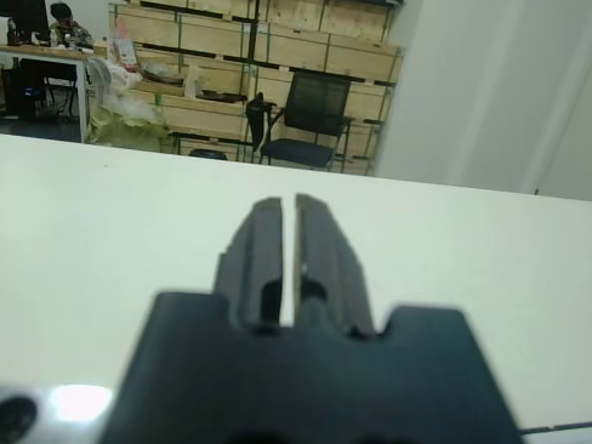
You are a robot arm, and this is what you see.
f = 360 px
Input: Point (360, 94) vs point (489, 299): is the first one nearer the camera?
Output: no
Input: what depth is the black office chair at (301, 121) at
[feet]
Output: 8.5 feet
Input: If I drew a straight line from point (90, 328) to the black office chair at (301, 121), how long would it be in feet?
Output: 8.2 feet
